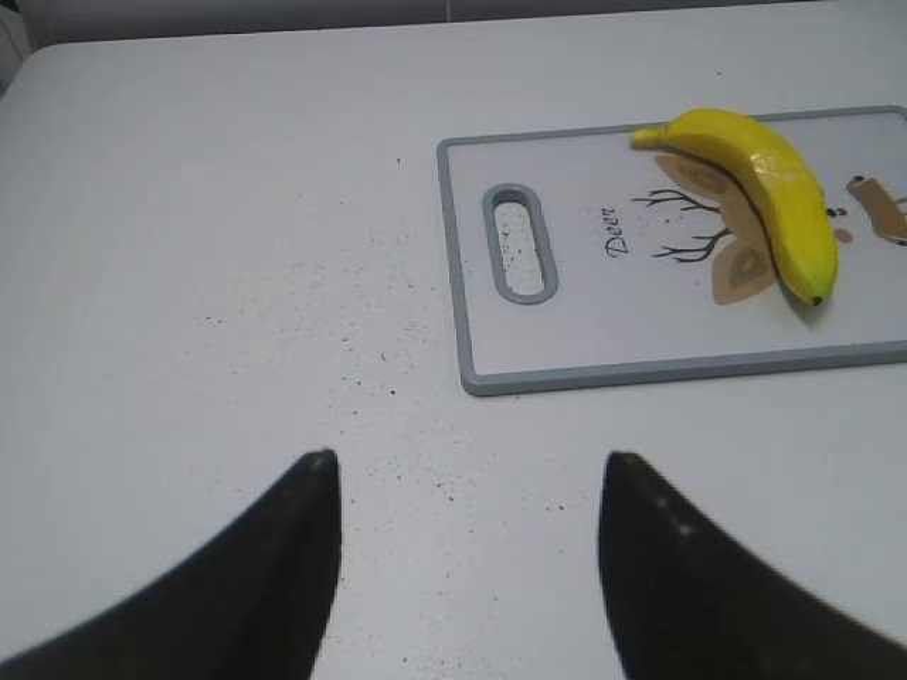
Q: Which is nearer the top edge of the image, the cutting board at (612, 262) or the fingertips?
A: The cutting board at (612, 262)
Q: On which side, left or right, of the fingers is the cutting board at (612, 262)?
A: Right
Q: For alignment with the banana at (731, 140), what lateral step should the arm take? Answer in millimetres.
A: Right: 177 mm
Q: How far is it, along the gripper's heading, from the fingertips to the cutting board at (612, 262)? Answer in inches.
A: 12.9 in
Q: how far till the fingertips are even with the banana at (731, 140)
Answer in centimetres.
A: 37.6 cm
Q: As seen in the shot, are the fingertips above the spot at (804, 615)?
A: Yes
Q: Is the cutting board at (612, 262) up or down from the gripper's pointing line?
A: Down
